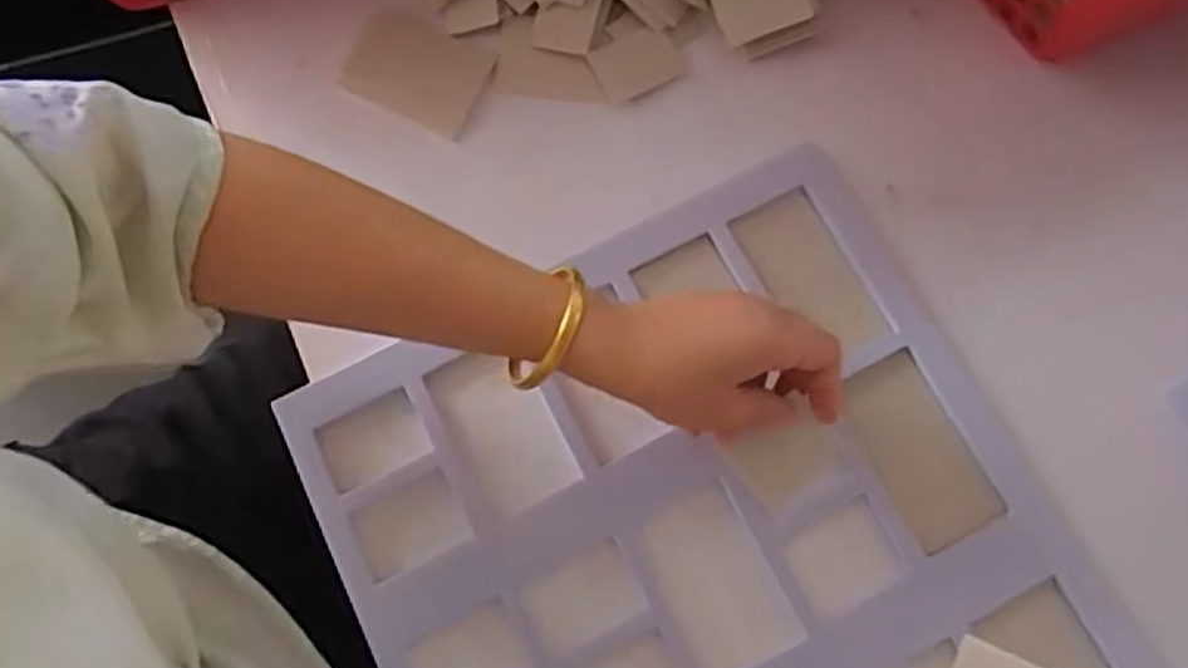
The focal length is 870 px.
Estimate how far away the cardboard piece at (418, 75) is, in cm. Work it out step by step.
Edge pixels: (356, 37), (481, 99)
Real size ≈ 8.9 cm
Size in the image = √((481 − 356)² + (99 − 37)²) = 140 px
Depth = focal length × real size ÷ size in the image = 870 × 8.9 ÷ 140 = 55.3 cm
